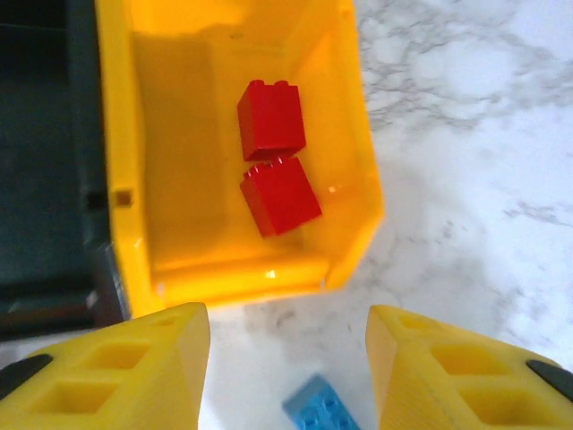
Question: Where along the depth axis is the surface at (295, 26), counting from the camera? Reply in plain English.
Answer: I'd say 221mm.

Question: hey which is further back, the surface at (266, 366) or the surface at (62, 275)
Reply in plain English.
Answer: It's the surface at (266, 366).

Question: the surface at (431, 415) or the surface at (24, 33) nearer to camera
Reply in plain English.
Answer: It's the surface at (431, 415).

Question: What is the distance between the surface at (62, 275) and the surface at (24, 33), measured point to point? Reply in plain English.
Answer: About 138mm apart.

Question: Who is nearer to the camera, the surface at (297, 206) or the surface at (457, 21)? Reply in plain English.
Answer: The surface at (297, 206), I think.

